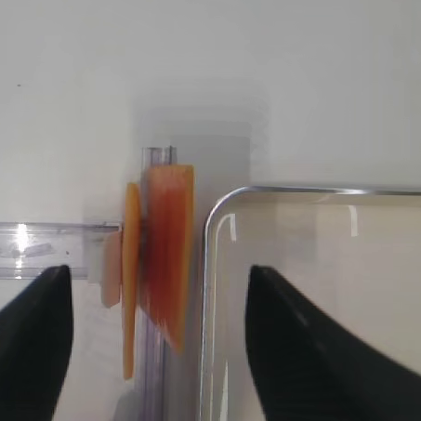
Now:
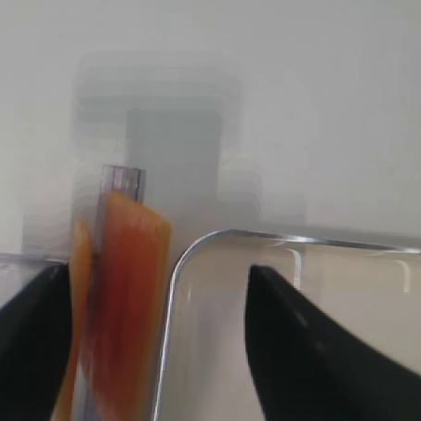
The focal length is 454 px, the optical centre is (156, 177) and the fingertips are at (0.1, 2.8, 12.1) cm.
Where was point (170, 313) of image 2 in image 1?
[207, 262]
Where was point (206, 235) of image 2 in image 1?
[233, 191]
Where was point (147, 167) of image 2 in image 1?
[178, 147]
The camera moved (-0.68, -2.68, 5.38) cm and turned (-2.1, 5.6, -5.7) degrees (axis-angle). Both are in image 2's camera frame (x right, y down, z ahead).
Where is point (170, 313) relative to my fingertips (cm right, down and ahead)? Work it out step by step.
Same point in image 1: (207, 262)
Lens distortion: small
With the camera's turn undone = (207, 262) rotated by (2.1, -5.6, 5.7) degrees = (155, 247)
Parallax in y = 247 - 313 = -66 px
Pixels from centre = 247 - 177 = 70 px
Depth = (focal length · move down - pixels from centre · move ahead) / parallax = (454 · (-2.68) - 70 · 5.38) / (-66) = (-1216.72 - 376.6) / (-66) = -1593.32 / (-66) = 24.1 cm
Right of the camera = (x - centre x) · depth / focal length = (170 - 156) · 24.1 / 454 = 0.7 cm
Down from the camera = (y - centre y) · depth / focal length = (313 - 177) · 24.1 / 454 = 7.2 cm
From the fingertips = (right, down, depth) - fingertips = (0.7, 7.2, 24.1) - (0.1, 2.8, 12.1) = (0.6, 4.4, 12.0) cm
If I closed now, would that point be between the fingertips? no
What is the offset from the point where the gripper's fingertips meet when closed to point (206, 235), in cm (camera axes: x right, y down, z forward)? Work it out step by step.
Same point in image 1: (233, 191)
Lens distortion: small
With the camera's turn undone = (233, 191) rotated by (2.1, -5.6, 5.7) degrees = (187, 180)
Parallax in y = 180 - 235 = -55 px
Pixels from centre = 180 - 177 = 3 px
Depth = (focal length · move down - pixels from centre · move ahead) / parallax = (454 · (-2.68) - 3 · 5.38) / (-55) = (-1216.72 - 16.14) / (-55) = -1232.86 / (-55) = 22.4 cm
Right of the camera = (x - centre x) · depth / focal length = (206 - 156) · 22.4 / 454 = 2.5 cm
Down from the camera = (y - centre y) · depth / focal length = (235 - 177) · 22.4 / 454 = 2.9 cm
From the fingertips = (right, down, depth) - fingertips = (2.5, 2.9, 22.4) - (0.1, 2.8, 12.1) = (2.4, 0.1, 10.3) cm
If I closed now, would that point be between the fingertips? no
